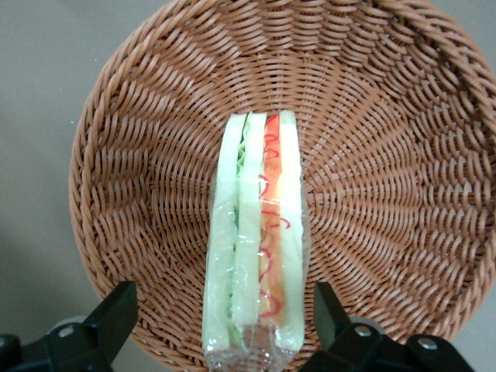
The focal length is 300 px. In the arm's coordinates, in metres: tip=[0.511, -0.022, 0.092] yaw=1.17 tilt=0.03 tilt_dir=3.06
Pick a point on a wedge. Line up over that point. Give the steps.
Wedge: at (256, 248)
Going straight down, the gripper lands at: (227, 286)
Error right in the image ≈ 0.016 m
Error up in the image ≈ 0.024 m
Image right, in the arm's axes = (cos(yaw), sin(yaw)) = (cos(1.17), sin(1.17)) = (0.390, 0.921)
Image up, in the arm's axes = (-sin(yaw), cos(yaw)) = (-0.921, 0.390)
Move = error right × image right + error up × image up = 0.016 × (0.390, 0.921) + 0.024 × (-0.921, 0.390) = (-0.016, 0.024) m
Target = tip + move = (0.511, -0.022) + (-0.016, 0.024) = (0.495, 0.002) m
Distance to move = √((-0.016)² + 0.024²) = 0.029 m
Lined up before moving (within 0.02 m)? 0.029 ≥ 0.02, so no
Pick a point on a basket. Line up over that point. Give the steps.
Basket: at (387, 155)
Going straight down, the gripper lands at: (227, 286)
Error right in the image ≈ 0.118 m
Error up in the image ≈ 0.068 m
Image right, in the arm's axes = (cos(yaw), sin(yaw)) = (cos(1.17), sin(1.17)) = (0.390, 0.921)
Image up, in the arm's axes = (-sin(yaw), cos(yaw)) = (-0.921, 0.390)
Move = error right × image right + error up × image up = 0.118 × (0.390, 0.921) + 0.068 × (-0.921, 0.390) = (-0.017, 0.135) m
Target = tip + move = (0.511, -0.022) + (-0.017, 0.135) = (0.494, 0.113) m
Distance to move = √((-0.017)² + 0.135²) = 0.136 m
Lined up before moving (within 0.02 m)? 0.136 ≥ 0.02, so no
